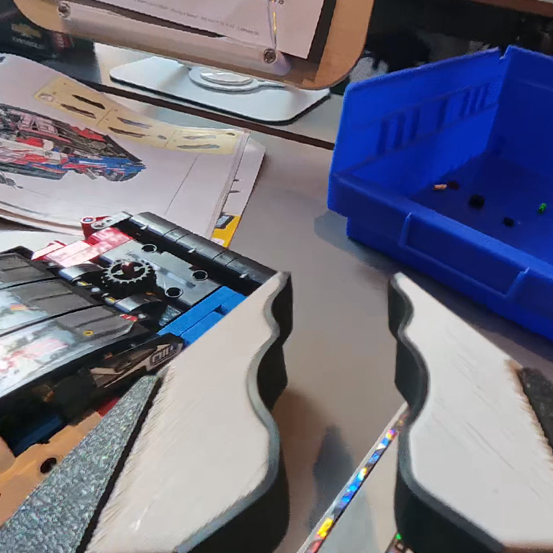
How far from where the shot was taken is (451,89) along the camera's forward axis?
384 mm

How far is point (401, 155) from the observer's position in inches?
14.33

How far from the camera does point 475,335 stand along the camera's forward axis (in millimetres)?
100

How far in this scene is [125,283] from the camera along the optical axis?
0.20 m

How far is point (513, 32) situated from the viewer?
1.47 metres

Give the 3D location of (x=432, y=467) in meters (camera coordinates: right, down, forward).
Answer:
(0.025, 0.031, 0.068)

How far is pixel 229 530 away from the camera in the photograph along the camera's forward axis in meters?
0.06

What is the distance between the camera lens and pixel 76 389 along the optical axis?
152 millimetres

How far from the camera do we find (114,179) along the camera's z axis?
1.274 ft

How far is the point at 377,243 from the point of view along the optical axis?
32.3 cm
